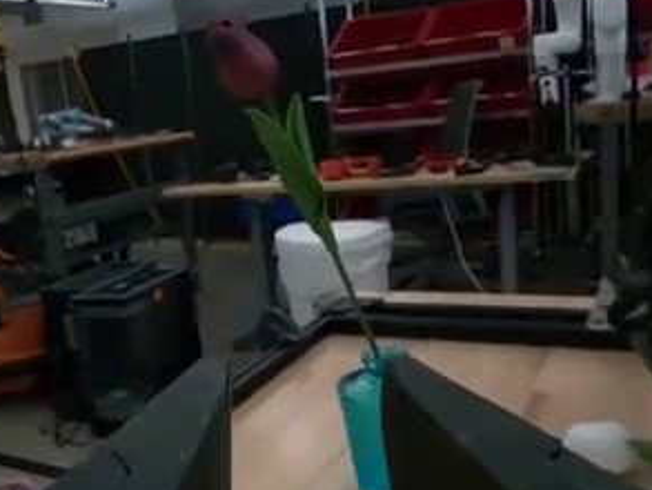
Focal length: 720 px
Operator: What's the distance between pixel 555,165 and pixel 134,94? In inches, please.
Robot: roughly 122.2 inches
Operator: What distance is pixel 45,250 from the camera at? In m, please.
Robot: roughly 3.437 meters
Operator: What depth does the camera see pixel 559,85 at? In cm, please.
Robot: roughly 280.2 centimeters
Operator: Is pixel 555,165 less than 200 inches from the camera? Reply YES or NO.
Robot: YES
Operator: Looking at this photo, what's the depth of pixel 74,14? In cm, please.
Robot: roughly 542.6 centimeters
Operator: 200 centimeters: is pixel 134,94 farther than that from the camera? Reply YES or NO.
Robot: YES
